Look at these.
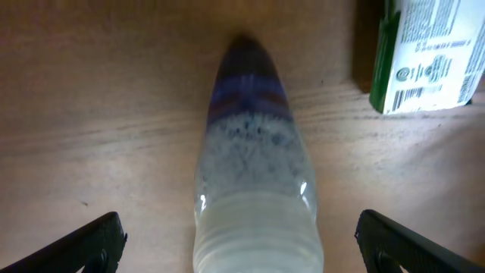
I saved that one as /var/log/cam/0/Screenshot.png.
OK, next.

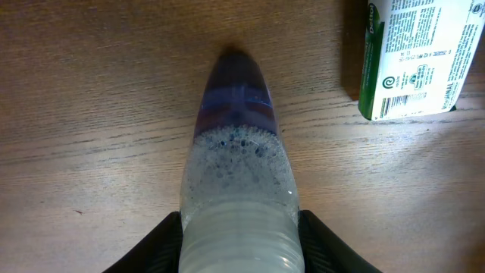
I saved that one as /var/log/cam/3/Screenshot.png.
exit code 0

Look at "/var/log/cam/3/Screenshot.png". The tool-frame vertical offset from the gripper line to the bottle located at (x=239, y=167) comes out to 1.1 inches up.
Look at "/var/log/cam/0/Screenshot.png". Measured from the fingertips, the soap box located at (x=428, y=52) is 5.3 inches away.
